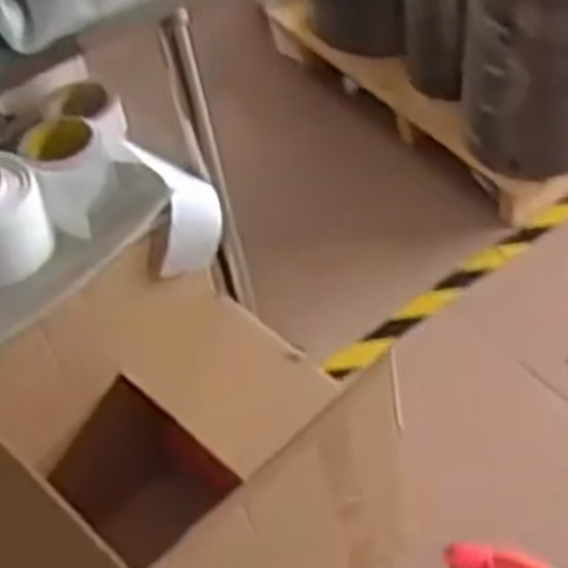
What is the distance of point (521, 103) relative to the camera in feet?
5.195

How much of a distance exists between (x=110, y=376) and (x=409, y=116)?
88.8 cm

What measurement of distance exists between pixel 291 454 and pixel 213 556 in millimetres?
129

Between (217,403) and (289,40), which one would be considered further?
(289,40)

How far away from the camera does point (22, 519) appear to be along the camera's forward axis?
110.8 cm

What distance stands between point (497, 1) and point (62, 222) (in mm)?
715

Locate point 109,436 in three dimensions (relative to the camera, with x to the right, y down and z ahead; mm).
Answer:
(-216, 192, 1334)

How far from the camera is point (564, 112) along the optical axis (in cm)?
163.3

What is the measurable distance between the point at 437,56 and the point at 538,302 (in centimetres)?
46.0

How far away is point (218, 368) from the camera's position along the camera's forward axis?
134.6 cm

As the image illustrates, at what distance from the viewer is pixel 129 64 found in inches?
58.56

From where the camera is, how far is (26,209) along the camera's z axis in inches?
48.90

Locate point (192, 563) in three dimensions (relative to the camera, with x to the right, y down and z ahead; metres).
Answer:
(-0.092, 0.286, 1.069)

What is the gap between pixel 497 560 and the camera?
3.619ft

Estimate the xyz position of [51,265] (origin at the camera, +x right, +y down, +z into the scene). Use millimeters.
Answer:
(-272, -21, 1272)

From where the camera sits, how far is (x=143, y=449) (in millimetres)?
1358

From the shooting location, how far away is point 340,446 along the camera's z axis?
3.743ft

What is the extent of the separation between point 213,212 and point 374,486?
40.9 centimetres

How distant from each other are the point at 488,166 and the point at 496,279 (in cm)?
19.9
